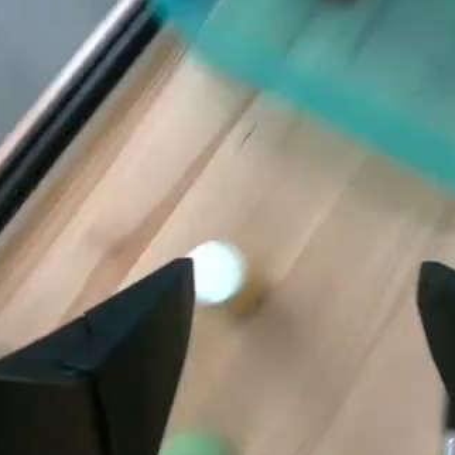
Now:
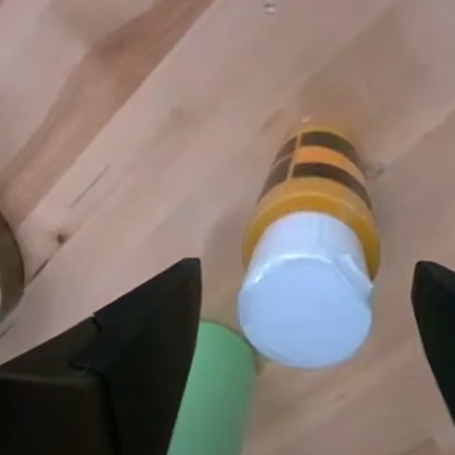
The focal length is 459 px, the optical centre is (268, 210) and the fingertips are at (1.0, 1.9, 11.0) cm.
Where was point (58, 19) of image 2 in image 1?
[87, 240]
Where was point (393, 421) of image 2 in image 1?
out of view
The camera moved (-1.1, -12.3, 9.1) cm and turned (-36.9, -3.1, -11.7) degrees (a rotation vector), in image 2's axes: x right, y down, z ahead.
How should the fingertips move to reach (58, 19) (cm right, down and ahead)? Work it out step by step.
Match in image 1: (87, 240)
Lens distortion: small
Corrected for the turn = (87, 240) rotated by (36.9, 3.1, 11.7) degrees = (112, -132)
Disparity in y = -132 - 19 = -151 px
Pixels from centre = -132 - 210 = -342 px
Depth = (focal length × move down - pixels from centre × move ahead) / disparity = (459 × (-12.3) - (-342) × 9.1) / (-151) = (-5645.7 - (-3112.2)) / (-151) = -2533.5 / (-151) = 16.8 cm
Right of the camera = (x - centre x) × depth / focal length = (58 - 268) × 16.8 / 459 = -7.7 cm
Down from the camera = (y - centre y) × depth / focal length = (19 - 210) × 16.8 / 459 = -7.0 cm
From the fingertips = (right, down, depth) - fingertips = (-7.7, -7.0, 16.8) - (1.0, 1.9, 11.0) = (-8.7, -8.9, 5.8) cm
Between the fingers? no
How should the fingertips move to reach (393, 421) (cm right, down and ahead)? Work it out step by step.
Match in image 1: out of view, so can't triangulate
Estimated depth ≈ 22.6 cm
Right of the camera = (x - centre x) × depth / focal length = (393 - 268) × 22.6 / 459 = 6.2 cm
Down from the camera = (y - centre y) × depth / focal length = (421 - 210) × 22.6 / 459 = 10.4 cm
From the fingertips = (right, down, depth) - fingertips = (6.2, 10.4, 22.6) - (1.0, 1.9, 11.0) = (5.2, 8.5, 11.6) cm
Between the fingers? no
